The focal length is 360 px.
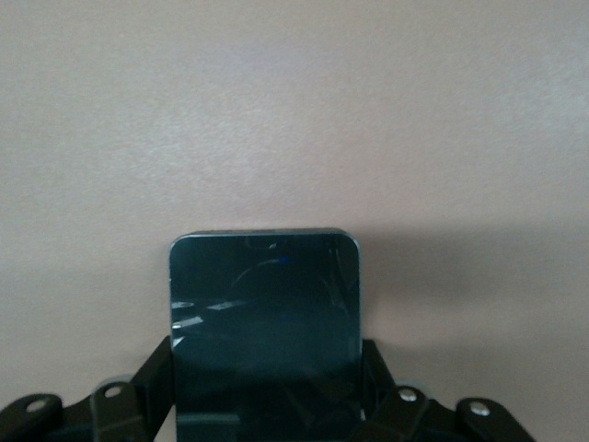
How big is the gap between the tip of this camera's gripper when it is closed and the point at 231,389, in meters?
0.032

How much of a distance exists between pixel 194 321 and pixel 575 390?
0.520 feet

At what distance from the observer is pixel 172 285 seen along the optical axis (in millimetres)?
136

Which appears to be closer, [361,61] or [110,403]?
[110,403]

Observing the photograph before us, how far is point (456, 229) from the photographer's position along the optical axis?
14.6cm

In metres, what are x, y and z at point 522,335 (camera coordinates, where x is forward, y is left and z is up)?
(0.147, -0.094, -0.047)

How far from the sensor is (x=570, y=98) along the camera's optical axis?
14.1 cm

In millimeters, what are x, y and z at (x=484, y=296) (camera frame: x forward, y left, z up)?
(147, -78, -30)

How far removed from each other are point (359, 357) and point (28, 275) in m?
0.145

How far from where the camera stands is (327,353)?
0.445 ft

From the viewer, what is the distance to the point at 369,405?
126 millimetres

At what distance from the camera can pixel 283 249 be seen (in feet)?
0.442

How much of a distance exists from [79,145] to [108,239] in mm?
42

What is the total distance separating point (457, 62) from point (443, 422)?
0.131m

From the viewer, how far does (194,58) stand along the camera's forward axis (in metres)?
0.147

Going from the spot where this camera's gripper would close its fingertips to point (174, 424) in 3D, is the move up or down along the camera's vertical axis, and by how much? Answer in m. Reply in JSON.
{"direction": "down", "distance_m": 0.026}

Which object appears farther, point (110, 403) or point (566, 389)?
point (566, 389)

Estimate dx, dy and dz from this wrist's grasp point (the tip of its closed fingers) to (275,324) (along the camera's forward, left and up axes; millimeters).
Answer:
(-28, -3, 21)

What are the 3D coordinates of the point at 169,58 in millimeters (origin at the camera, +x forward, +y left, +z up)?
(147, 53, 68)

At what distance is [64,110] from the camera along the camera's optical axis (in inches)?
5.91

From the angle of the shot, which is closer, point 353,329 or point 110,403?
point 110,403

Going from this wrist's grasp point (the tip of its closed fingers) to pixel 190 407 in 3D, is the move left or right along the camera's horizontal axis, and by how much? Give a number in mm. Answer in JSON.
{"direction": "left", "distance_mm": 30}

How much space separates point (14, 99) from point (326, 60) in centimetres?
13.4

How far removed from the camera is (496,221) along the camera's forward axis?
145 mm

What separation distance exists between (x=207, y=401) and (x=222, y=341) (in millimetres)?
24
